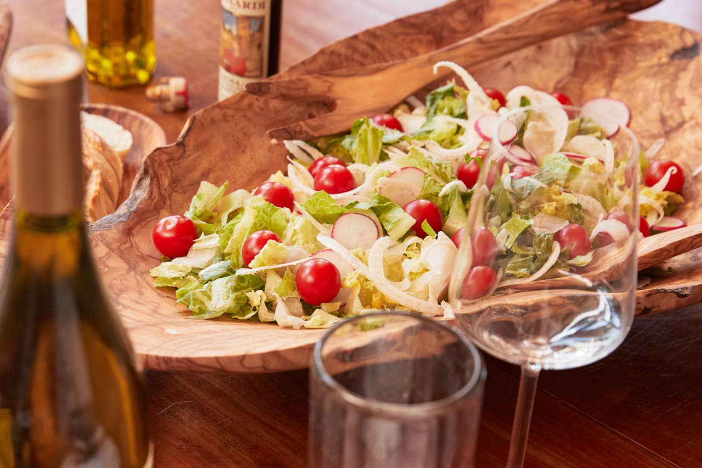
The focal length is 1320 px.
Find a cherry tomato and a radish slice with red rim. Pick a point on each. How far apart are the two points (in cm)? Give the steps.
Cherry tomato: at (318, 281), depth ≈ 70.1 cm
Radish slice with red rim: at (607, 113), depth ≈ 92.1 cm
Difference in the image plane ≈ 22.5 cm
Depth difference = 92.1 - 70.1 = 22.0 cm
Total distance = √(difference in the image plane² + depth difference²) = √(22.5² + 22.0²) = 31.5 cm
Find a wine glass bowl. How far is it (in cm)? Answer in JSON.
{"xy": [528, 237], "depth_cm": 60.2}
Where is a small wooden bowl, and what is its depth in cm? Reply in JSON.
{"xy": [140, 136], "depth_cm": 91.4}
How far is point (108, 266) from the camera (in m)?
0.710
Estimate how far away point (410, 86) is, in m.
0.905
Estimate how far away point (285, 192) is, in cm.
78.2
